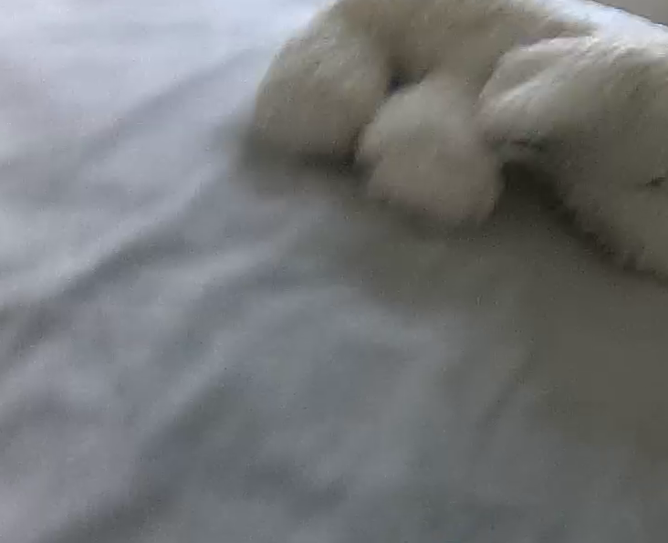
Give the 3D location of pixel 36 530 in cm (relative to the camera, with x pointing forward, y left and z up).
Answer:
(15.8, 7.9, -6.3)

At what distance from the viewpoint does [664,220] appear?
0.303 metres

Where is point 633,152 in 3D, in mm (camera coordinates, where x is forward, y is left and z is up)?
(289, -133, 59)

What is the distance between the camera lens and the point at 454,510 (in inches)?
7.36

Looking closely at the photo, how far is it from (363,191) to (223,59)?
0.221 metres

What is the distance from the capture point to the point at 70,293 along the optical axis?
24.0 cm

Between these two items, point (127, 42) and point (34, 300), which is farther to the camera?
point (127, 42)

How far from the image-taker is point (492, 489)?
0.641 ft

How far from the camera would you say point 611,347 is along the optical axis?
0.272m

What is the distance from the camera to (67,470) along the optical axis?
176 mm

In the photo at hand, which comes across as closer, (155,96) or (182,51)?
(155,96)

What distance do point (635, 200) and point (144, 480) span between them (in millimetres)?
248

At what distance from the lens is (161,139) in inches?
14.28

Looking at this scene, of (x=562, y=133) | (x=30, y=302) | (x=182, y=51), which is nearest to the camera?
(x=30, y=302)

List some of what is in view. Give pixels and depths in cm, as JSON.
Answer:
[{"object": "white plush dog", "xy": [515, 115], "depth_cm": 29.7}, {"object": "grey bedsheet", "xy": [22, 307], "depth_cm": 23.0}]

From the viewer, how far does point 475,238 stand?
12.80 inches

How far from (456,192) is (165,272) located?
0.132 metres

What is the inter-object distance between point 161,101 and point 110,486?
29.1 centimetres
